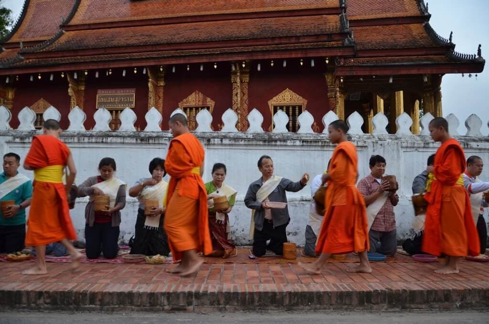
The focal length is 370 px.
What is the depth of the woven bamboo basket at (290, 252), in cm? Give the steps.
Opposite edges: (289, 242), (289, 259)
Real size ≈ 21.7 cm
Size in pixels = 259 − 242 = 17 px
Depth = focal length × real size ÷ size in pixels = 370 × 21.7 ÷ 17 = 472.3 cm
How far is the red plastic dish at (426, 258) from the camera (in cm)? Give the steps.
Opposite edges: (412, 258), (438, 258)
Real size ≈ 30.7 cm
Size in pixels = 438 − 412 = 26 px
Depth = focal length × real size ÷ size in pixels = 370 × 30.7 ÷ 26 = 436.9 cm
